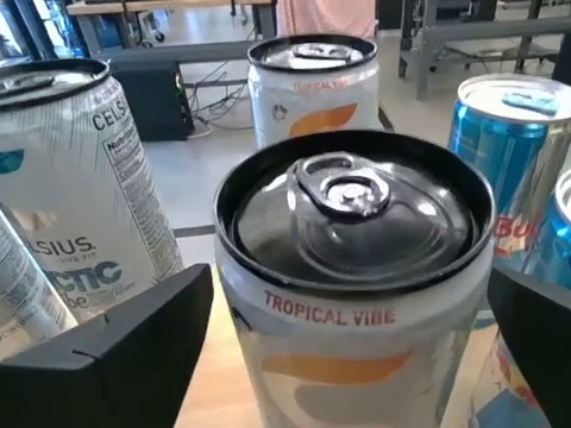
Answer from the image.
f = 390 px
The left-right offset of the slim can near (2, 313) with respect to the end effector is 6.5 inches to the left.
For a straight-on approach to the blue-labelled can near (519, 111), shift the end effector 2.8 inches to the right and 1.6 inches up.
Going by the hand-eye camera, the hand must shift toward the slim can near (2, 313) down.
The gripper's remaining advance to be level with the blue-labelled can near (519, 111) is 2.8 inches.
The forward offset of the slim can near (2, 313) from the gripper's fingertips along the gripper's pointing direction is 2.4 inches.
